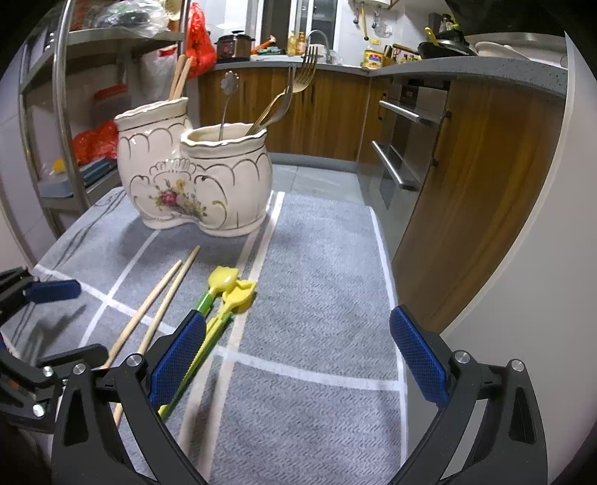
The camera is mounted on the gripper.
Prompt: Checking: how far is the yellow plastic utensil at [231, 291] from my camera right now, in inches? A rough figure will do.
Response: Looking through the camera, the yellow plastic utensil at [231, 291] is about 7 in away.

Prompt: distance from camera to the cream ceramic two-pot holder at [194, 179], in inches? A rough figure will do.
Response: The camera sees the cream ceramic two-pot holder at [194, 179] at a depth of 7 in.

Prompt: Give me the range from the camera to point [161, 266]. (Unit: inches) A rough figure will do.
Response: Along the camera's viewing axis, point [161, 266] is 7 in out.

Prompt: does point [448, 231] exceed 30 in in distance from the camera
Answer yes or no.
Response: no

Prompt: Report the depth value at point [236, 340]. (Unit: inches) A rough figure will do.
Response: Point [236, 340] is at a depth of 6 in.

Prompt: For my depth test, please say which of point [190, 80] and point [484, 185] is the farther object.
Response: Measured from the camera, the farther of point [190, 80] and point [484, 185] is point [190, 80].

